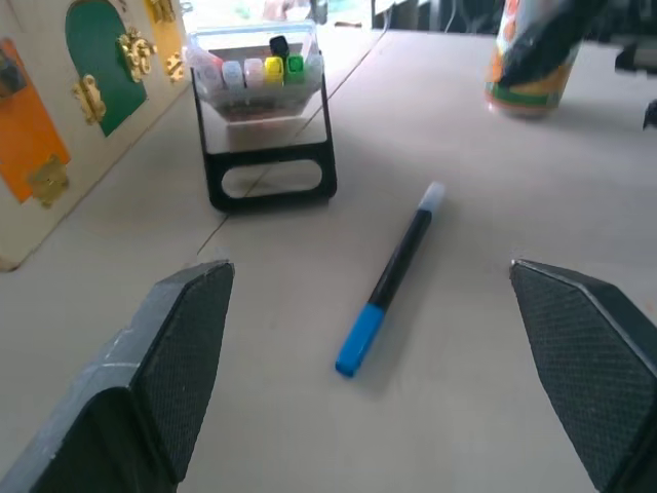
Let me know the depth of the surface at x=158, y=196.
=> 26.0 cm.
In this picture, how far from the camera is the surface at x=570, y=55?
=> 30.1 cm.
Depth of the surface at x=17, y=59 from the viewer?
=> 20.5 cm.
Work out how far the surface at x=181, y=219 is from the camera's viewpoint.
=> 24.2 cm.
Distance of the surface at x=247, y=237 from the lens?
=> 22.8 cm.
How far off is the surface at x=158, y=196 from the surface at x=217, y=275?
=> 19.9 cm.
